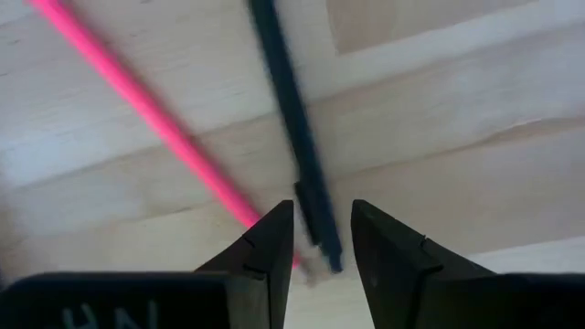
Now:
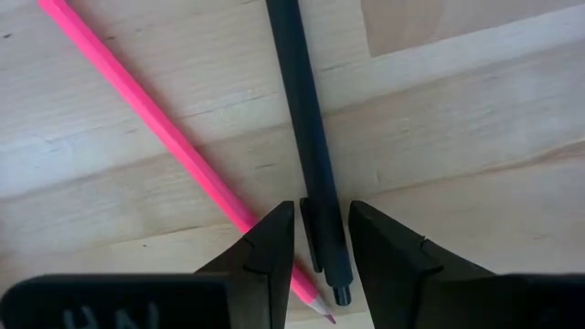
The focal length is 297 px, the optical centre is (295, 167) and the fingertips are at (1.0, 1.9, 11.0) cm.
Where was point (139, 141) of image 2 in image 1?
[138, 133]
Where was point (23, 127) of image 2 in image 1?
[33, 123]
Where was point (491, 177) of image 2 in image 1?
[446, 158]
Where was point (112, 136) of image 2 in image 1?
[114, 129]
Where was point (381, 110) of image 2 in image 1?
[350, 101]
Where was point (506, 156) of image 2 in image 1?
[455, 139]
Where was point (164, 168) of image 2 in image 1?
[161, 157]
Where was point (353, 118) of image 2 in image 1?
[327, 108]
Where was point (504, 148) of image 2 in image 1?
[453, 132]
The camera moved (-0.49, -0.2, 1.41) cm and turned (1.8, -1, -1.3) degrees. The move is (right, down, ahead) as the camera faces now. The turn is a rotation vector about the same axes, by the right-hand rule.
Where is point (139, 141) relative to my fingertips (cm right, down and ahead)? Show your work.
In image 1: (138, 133)
Lens distortion: small
With the camera's turn undone = (138, 133) rotated by (-1.8, 1, 1.3) degrees = (146, 139)
Disparity in x = 146 - 139 = 7 px, too small to triangulate
Estimated depth ≈ 10.3 cm
Right of the camera = (x - centre x) · depth / focal length = (139 - 295) · 10.3 / 297 = -5.4 cm
Down from the camera = (y - centre y) · depth / focal length = (141 - 167) · 10.3 / 297 = -0.9 cm
From the fingertips = (right, down, depth) - fingertips = (-5.4, -0.9, 10.3) - (1.0, 1.9, 11.0) = (-6.4, -2.8, -0.7) cm
Between the fingers? no
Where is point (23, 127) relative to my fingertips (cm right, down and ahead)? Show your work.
In image 1: (33, 123)
Lens distortion: small
With the camera's turn undone = (33, 123) rotated by (-1.8, 1, 1.3) degrees = (44, 127)
Disparity in x = 44 - 23 = 21 px
Pixels from centre = 44 - 295 = -251 px
Depth = (focal length · move right - pixels from centre · move ahead) / disparity = (297 · (-0.49) - (-251) · 1.41) / 21 = (-145.53 - (-353.91)) / 21 = 208.38 / 21 = 9.9 cm
Right of the camera = (x - centre x) · depth / focal length = (23 - 295) · 9.9 / 297 = -9.1 cm
Down from the camera = (y - centre y) · depth / focal length = (127 - 167) · 9.9 / 297 = -1.3 cm
From the fingertips = (right, down, depth) - fingertips = (-9.1, -1.3, 9.9) - (1.0, 1.9, 11.0) = (-10.1, -3.2, -1.1) cm
Between the fingers? no
